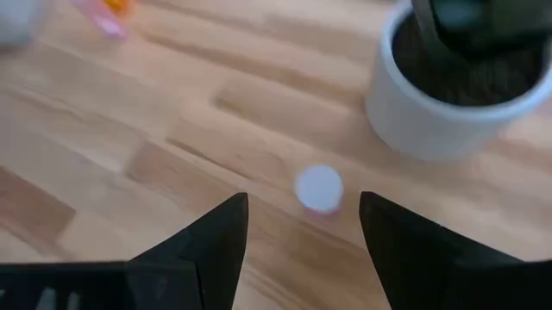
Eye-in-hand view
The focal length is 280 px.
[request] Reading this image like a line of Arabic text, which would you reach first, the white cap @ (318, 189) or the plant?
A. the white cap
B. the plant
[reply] B
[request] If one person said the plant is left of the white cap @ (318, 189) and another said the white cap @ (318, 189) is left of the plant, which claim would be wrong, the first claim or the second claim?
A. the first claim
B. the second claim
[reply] A
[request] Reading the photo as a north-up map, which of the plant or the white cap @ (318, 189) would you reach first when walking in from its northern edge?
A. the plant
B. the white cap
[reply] A
